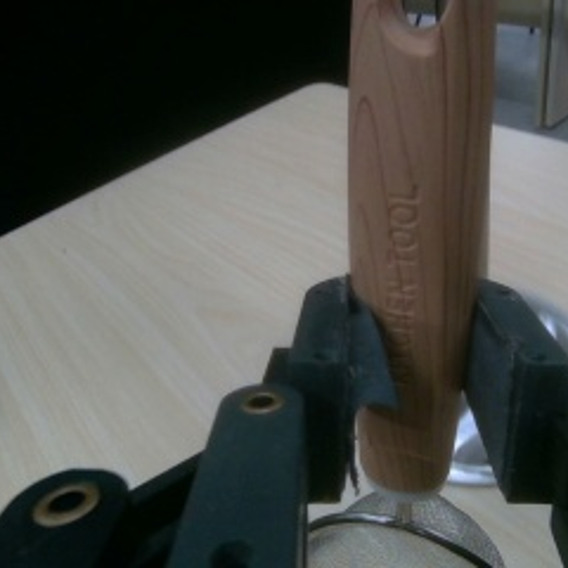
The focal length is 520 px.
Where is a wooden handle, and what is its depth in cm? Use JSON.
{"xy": [420, 67], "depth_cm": 7.4}
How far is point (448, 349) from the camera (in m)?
0.093
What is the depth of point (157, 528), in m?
0.064
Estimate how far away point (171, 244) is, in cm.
45.8
